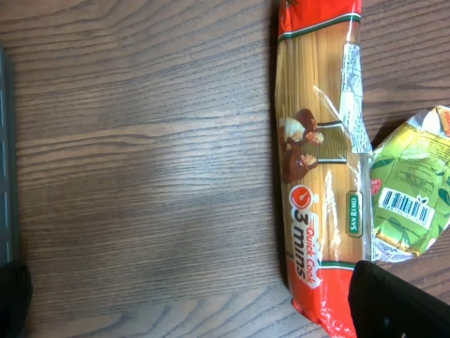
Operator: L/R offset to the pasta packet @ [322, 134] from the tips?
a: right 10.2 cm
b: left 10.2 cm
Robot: a: right 10.2 cm
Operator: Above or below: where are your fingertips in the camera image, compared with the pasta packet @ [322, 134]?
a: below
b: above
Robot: a: below
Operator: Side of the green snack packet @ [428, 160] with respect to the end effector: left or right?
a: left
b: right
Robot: b: right
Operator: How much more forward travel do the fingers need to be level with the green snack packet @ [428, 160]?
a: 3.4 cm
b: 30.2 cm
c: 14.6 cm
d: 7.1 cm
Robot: c: 14.6 cm
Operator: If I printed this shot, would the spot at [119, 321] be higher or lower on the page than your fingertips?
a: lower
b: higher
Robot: a: lower
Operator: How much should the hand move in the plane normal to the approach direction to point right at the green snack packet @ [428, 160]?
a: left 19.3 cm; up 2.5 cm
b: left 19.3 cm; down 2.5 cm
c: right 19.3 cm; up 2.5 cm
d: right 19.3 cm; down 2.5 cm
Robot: d: right 19.3 cm; down 2.5 cm
